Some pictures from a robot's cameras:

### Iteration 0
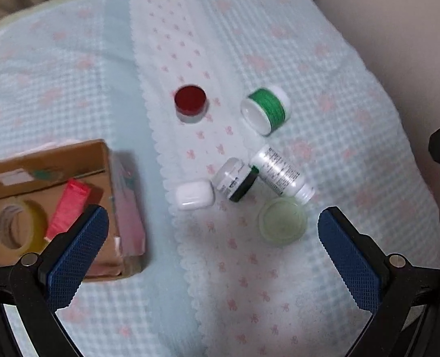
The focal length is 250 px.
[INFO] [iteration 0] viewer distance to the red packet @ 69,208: 29.4 centimetres

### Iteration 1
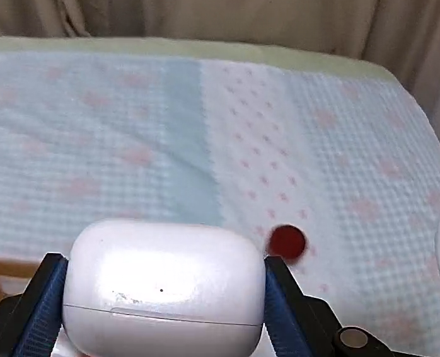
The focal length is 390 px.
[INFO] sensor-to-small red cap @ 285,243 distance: 46.8 centimetres
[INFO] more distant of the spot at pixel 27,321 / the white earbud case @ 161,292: the white earbud case @ 161,292
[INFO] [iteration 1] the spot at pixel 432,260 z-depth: 50.9 centimetres
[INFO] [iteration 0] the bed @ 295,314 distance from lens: 30.1 centimetres

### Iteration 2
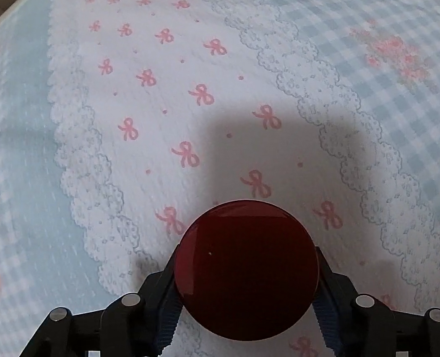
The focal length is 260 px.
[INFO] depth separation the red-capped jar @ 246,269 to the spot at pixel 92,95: 6.8 centimetres
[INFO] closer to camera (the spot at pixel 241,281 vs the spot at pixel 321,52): the spot at pixel 241,281
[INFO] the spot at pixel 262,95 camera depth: 12.4 centimetres

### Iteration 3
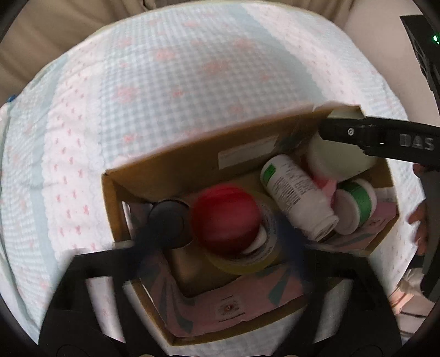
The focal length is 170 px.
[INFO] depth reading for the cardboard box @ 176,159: 13.2 centimetres
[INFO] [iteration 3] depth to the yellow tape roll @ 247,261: 15.5 centimetres
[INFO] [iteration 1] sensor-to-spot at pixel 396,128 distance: 70.2 centimetres
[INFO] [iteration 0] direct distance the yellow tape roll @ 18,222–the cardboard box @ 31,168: 11.1 centimetres
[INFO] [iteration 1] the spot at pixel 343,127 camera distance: 67.4 centimetres
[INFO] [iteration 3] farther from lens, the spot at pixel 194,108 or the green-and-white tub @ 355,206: the spot at pixel 194,108
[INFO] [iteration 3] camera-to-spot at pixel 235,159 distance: 16.7 centimetres
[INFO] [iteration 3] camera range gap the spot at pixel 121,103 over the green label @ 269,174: 4.9 centimetres
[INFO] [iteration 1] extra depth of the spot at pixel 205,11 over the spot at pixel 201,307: 68.5 centimetres
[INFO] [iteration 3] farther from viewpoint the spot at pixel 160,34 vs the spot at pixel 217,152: the spot at pixel 160,34
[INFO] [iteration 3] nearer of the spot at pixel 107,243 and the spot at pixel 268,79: the spot at pixel 107,243
